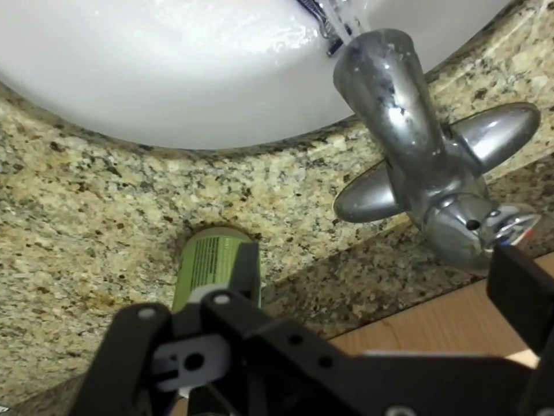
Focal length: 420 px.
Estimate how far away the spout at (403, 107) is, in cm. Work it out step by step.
Real size: about 3.5 cm
Edges: (362, 121), (430, 99)
Size in pixels = sqrt((430 - 362)^2 + (121 - 99)^2) = 71 px
Distance = focal length * real size / size in pixels = 420 * 3.5 / 71 = 20.7 cm
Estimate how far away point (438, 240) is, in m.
0.261
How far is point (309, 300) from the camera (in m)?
0.372
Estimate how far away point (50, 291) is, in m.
0.393
